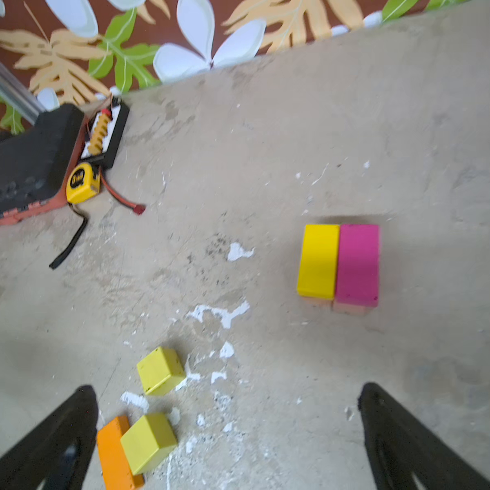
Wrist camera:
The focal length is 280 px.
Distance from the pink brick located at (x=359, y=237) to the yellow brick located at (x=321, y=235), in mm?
29 mm
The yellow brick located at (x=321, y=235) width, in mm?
28 mm
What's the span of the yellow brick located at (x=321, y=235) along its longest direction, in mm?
60 mm
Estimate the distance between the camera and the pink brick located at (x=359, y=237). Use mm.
222 mm
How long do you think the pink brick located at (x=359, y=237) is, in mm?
61 mm
